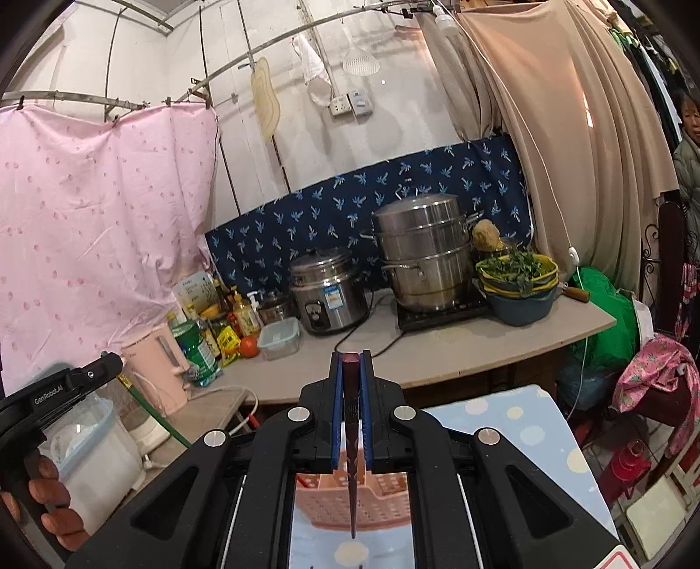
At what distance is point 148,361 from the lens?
586 millimetres

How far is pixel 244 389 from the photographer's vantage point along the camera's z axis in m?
0.687

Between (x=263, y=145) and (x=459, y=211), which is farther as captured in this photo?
(x=263, y=145)

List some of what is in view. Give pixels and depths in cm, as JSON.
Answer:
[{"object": "light blue dotted cloth", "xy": [516, 433], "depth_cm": 37.3}, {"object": "dark red-brown chopstick", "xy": [352, 442], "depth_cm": 11.0}]

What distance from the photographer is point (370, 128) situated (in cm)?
102.6

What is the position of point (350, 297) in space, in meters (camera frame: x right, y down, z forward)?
(-0.004, 0.013, 0.911)

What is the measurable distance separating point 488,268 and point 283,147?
101.1 centimetres

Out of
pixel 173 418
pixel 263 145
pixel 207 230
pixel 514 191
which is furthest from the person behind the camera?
pixel 207 230

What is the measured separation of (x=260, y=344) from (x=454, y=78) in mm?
1297

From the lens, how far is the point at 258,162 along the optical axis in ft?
3.696

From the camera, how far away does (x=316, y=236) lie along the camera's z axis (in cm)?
110.9

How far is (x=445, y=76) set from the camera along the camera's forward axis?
33.01 inches

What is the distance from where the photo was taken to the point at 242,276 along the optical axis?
1.248m

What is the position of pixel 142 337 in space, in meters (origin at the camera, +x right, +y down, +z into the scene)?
(-0.583, 0.120, 0.584)

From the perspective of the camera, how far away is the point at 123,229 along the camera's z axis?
0.703 m

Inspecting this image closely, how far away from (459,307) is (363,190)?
0.583 m

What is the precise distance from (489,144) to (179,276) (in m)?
1.426

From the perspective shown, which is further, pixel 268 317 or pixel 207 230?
pixel 207 230
